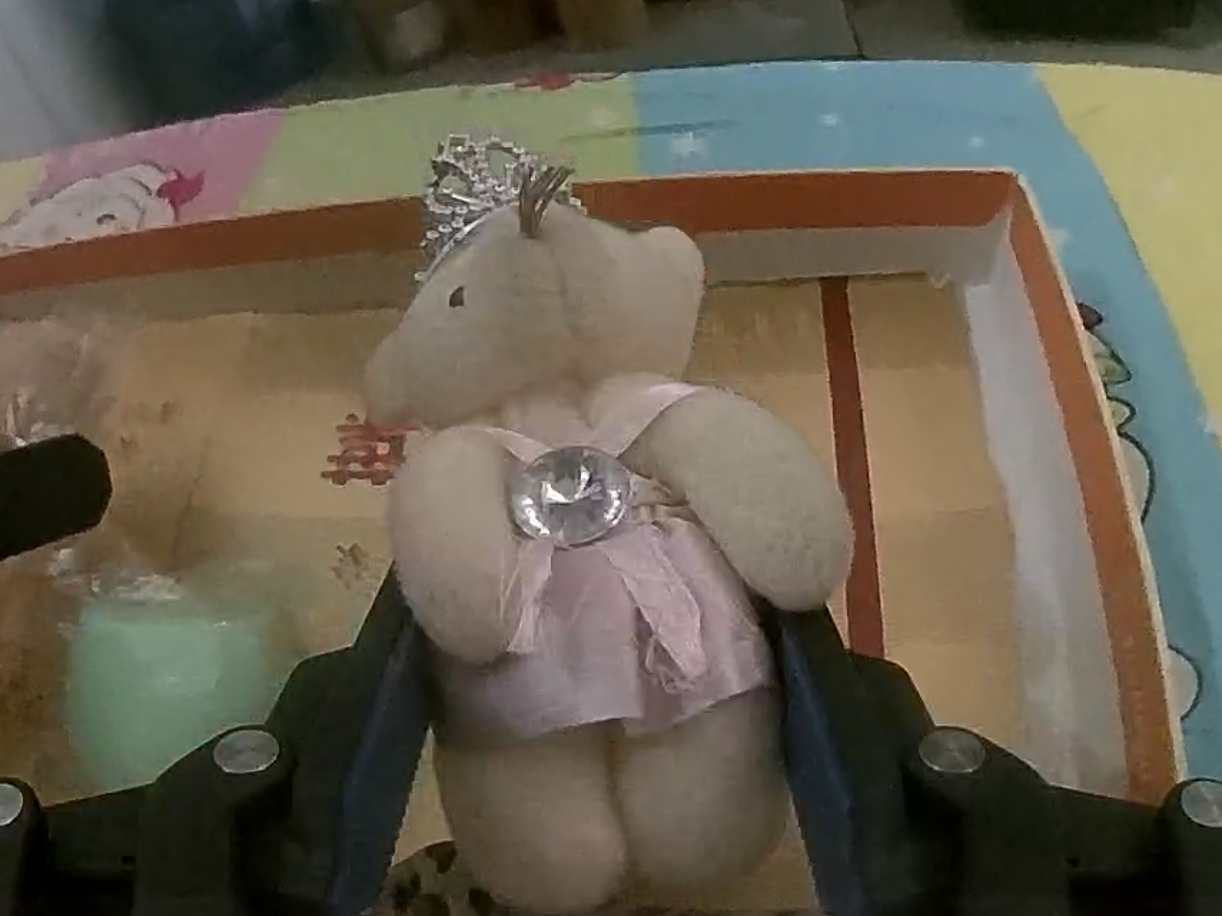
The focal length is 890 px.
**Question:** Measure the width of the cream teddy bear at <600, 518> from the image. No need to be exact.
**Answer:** 5cm.

